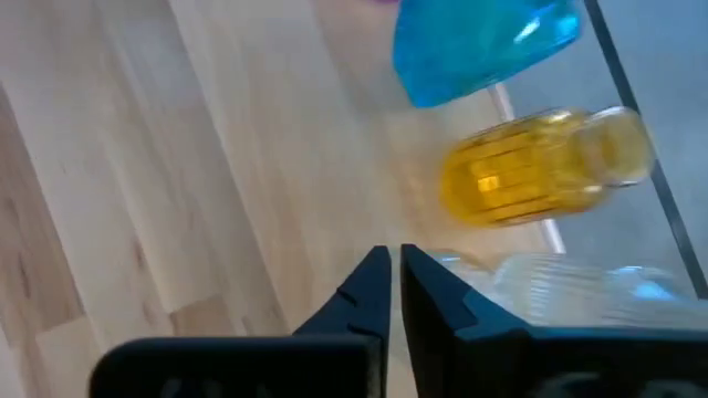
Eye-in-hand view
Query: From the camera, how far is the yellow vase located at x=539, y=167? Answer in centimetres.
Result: 17.5 centimetres
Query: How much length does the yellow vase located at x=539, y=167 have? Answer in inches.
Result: 4.5 inches
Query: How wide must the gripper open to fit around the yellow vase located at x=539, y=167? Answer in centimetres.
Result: 5.2 centimetres
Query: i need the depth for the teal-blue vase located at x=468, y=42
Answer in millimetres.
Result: 168 millimetres
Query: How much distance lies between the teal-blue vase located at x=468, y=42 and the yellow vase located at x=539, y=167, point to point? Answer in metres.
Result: 0.069 metres
